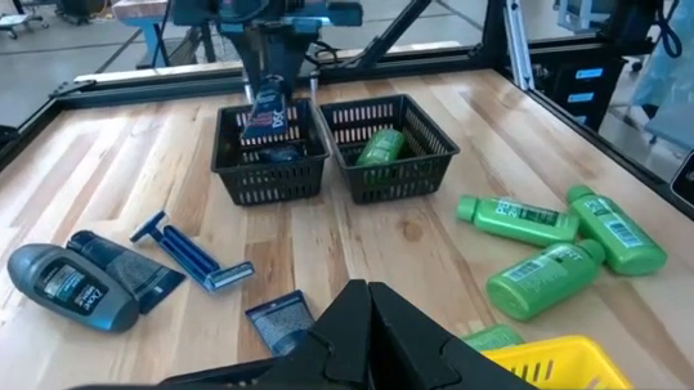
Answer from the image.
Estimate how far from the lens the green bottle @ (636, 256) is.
The camera is 311 millimeters from the green bottle @ (636, 256).
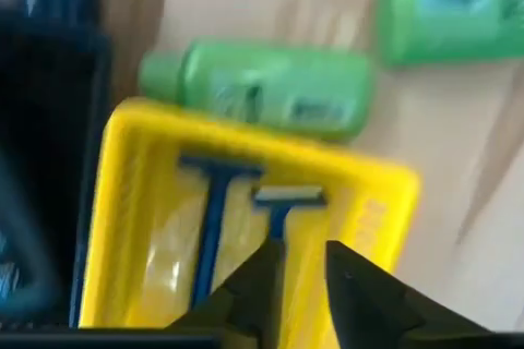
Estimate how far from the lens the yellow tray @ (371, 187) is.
The camera is 153 millimeters from the yellow tray @ (371, 187).
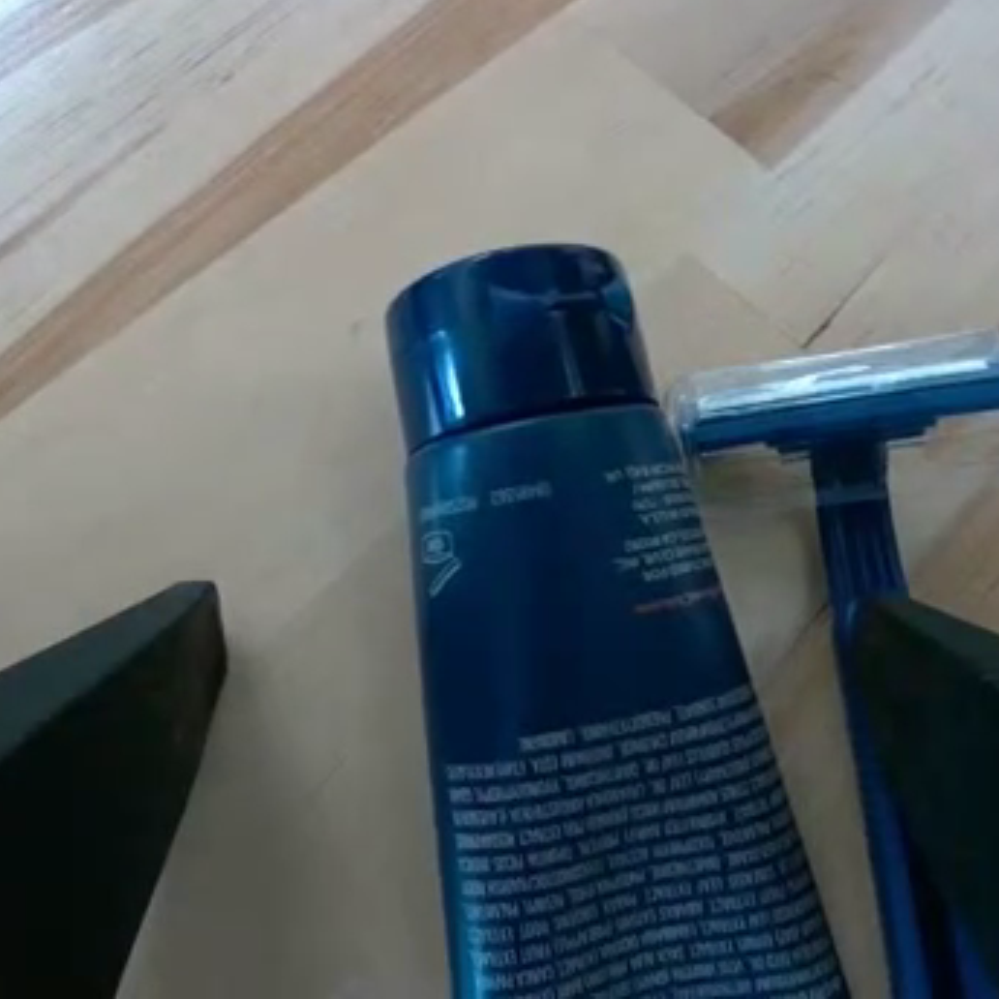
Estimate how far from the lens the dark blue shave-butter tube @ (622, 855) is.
The camera is 85 millimeters from the dark blue shave-butter tube @ (622, 855).
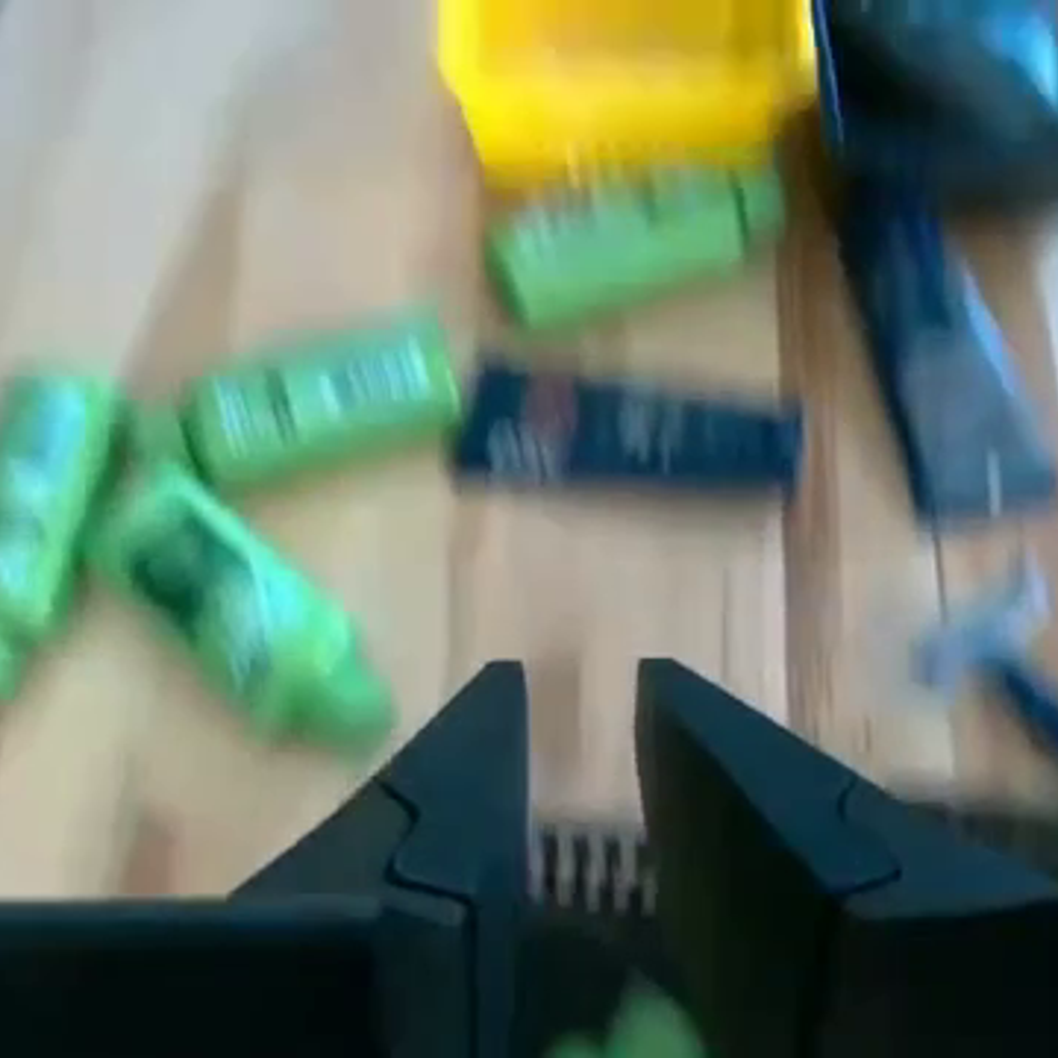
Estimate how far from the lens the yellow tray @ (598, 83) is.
The camera is 284 millimeters from the yellow tray @ (598, 83).
